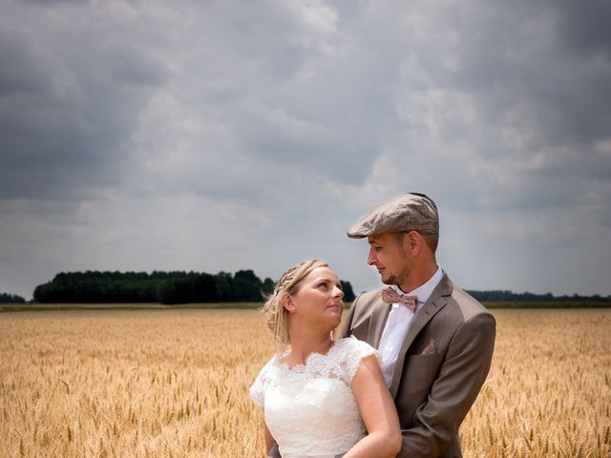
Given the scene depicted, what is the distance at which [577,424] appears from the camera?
19.5 feet

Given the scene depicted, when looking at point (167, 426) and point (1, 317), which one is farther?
point (1, 317)

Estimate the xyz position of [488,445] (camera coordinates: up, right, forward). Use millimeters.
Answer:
(-1682, 1422, 5090)

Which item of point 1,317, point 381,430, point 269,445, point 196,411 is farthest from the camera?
point 1,317

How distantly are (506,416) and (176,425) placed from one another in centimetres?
305

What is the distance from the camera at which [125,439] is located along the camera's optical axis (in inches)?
216

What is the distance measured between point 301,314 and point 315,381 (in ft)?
1.08

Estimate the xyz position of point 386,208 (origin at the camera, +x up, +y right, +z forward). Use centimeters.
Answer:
(10, 40, 322)

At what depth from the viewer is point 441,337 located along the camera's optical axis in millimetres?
3119

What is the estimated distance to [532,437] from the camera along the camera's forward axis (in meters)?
4.91

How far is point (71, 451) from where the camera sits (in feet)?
16.5

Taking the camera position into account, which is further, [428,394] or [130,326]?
[130,326]

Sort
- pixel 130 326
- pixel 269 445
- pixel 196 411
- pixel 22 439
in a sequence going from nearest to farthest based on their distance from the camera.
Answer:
pixel 269 445, pixel 22 439, pixel 196 411, pixel 130 326

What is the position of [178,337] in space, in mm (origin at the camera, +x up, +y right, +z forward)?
(-3498, -4114, 21125)

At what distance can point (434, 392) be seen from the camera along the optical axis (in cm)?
306

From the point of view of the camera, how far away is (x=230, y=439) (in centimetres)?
533

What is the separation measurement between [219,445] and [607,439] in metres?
2.96

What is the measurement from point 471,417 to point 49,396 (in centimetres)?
490

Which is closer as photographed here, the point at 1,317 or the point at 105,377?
the point at 105,377

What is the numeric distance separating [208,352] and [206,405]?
8253 mm

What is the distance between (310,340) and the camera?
10.8 ft

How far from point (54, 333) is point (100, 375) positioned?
15.9 meters

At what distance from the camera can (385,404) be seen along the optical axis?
297 centimetres
